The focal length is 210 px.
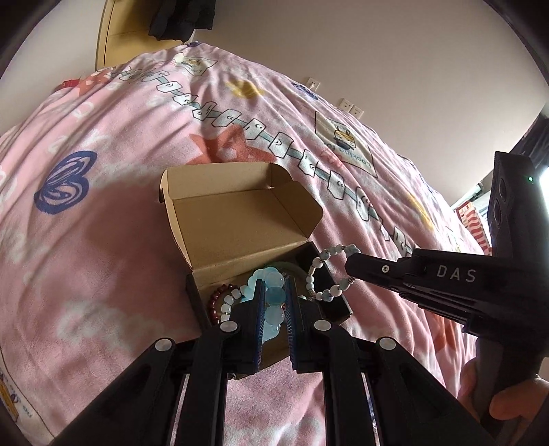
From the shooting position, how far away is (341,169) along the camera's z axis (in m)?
0.398

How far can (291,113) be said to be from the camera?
0.458 m

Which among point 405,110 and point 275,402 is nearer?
point 275,402

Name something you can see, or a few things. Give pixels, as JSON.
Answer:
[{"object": "aqua bracelet", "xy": [272, 308]}]

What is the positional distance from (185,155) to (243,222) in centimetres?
14.3

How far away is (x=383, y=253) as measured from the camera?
1.049ft

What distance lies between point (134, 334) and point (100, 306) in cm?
4.5

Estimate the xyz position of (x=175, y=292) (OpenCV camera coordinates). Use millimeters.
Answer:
(-98, 57, 190)

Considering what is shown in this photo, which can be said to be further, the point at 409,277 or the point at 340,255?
the point at 340,255

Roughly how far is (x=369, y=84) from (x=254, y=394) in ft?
5.635

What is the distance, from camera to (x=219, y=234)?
215 mm

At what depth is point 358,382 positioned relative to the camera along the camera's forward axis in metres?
0.047

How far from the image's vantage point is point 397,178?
48.2 centimetres

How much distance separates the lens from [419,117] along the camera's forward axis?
1.105m

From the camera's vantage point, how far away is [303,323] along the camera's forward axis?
3.12 inches

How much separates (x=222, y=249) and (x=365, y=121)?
1601 mm

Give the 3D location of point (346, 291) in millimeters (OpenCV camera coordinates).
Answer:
(99, 75, 264)

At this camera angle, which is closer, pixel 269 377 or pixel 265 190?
pixel 269 377
